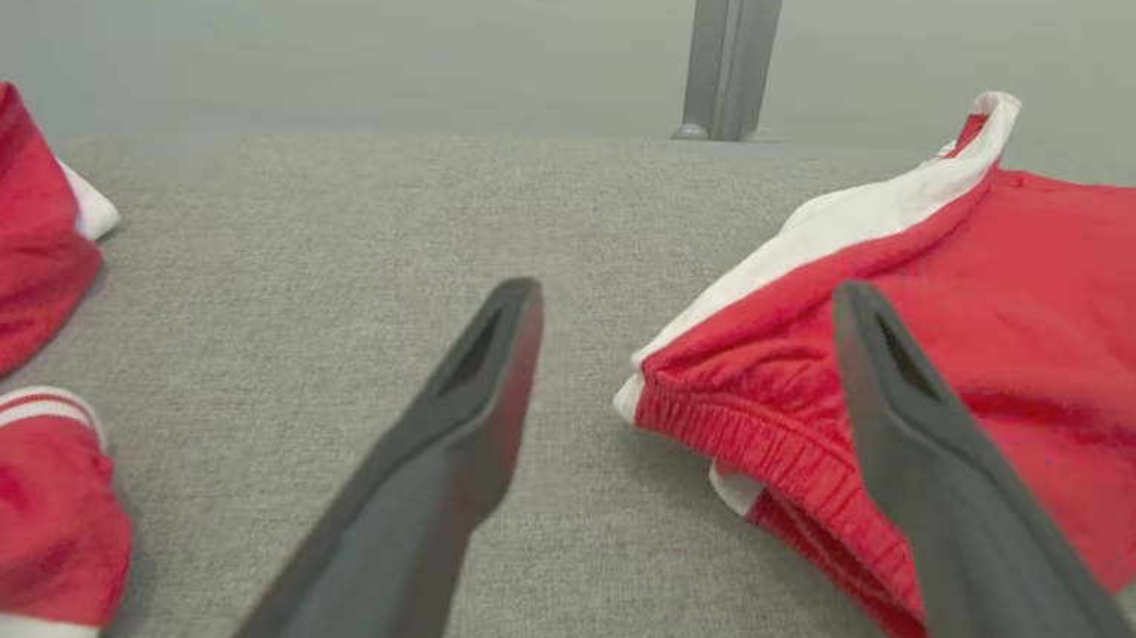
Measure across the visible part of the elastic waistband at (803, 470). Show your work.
Actual size ≈ 1.8 cm
Endpoints: (782, 502), (827, 437)
Apparent size = sqrt((827 - 782)^2 + (502 - 437)^2) = 79 px
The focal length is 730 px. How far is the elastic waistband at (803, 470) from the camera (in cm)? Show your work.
Depth = focal length * actual size / apparent size = 730 * 1.8 / 79 = 16.6 cm
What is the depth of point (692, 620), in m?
0.178
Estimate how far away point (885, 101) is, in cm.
74.5
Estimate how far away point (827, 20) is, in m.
0.688
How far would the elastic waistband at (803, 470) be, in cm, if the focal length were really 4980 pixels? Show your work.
Depth = focal length * actual size / apparent size = 4980 * 1.8 / 79 = 113.5 cm
